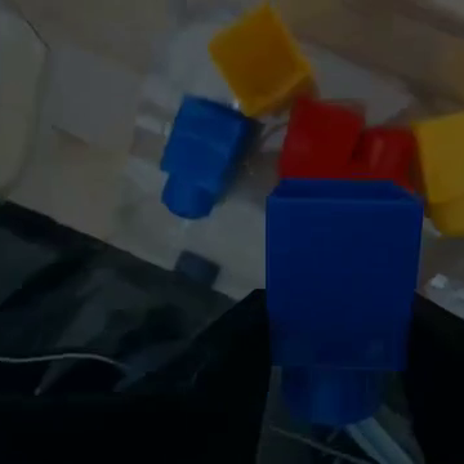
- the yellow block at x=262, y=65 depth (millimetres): 167
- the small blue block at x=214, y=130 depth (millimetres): 200
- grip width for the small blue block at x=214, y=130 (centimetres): 4
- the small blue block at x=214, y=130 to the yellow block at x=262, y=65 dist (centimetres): 5
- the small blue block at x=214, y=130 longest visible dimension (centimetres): 6
